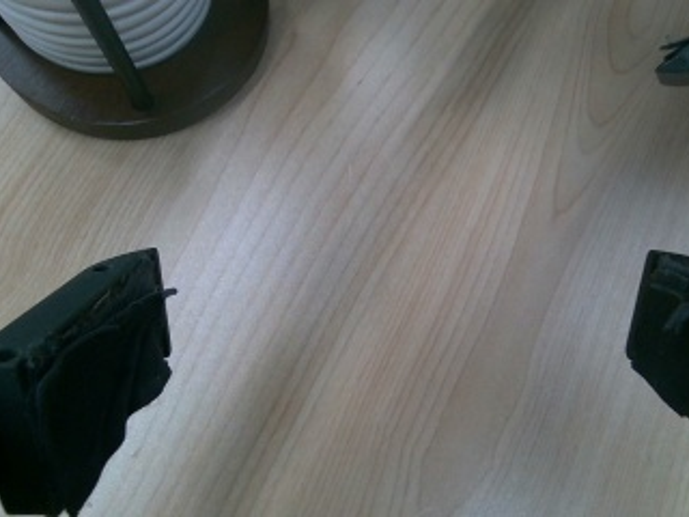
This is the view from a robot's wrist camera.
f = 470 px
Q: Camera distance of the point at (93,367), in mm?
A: 69 millimeters.
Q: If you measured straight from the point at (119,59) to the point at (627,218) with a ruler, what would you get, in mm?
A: 192 millimeters.
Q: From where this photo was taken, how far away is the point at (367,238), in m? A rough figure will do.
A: 0.18 meters.
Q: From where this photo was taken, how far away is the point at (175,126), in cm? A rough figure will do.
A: 18 centimeters.
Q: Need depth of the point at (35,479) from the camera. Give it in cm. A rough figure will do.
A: 6 centimeters.
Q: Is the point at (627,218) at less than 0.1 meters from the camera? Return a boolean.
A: False
